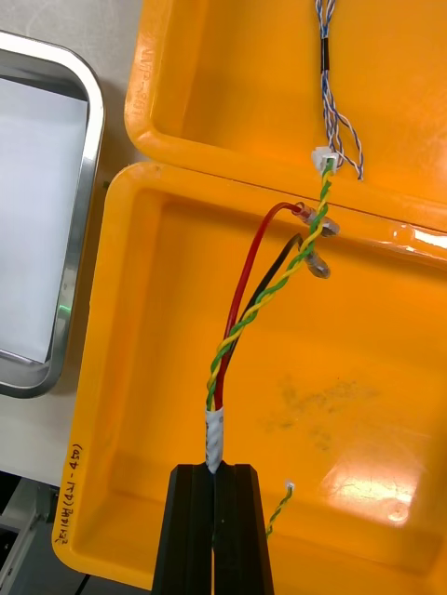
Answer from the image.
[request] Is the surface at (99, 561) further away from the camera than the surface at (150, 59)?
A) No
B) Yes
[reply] B
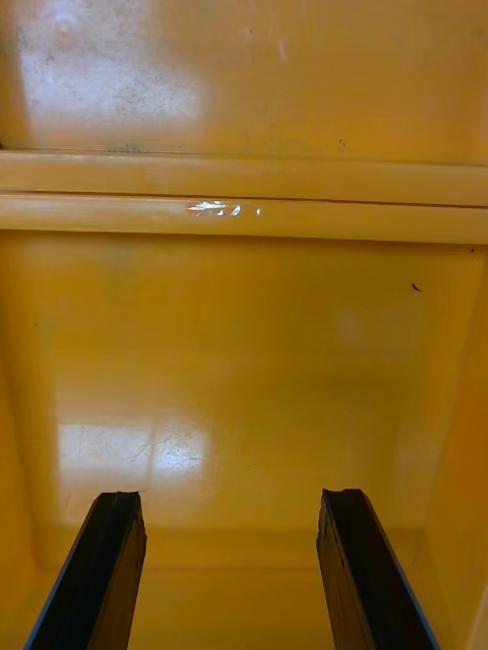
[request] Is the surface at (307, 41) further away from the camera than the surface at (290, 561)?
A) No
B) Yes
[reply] A
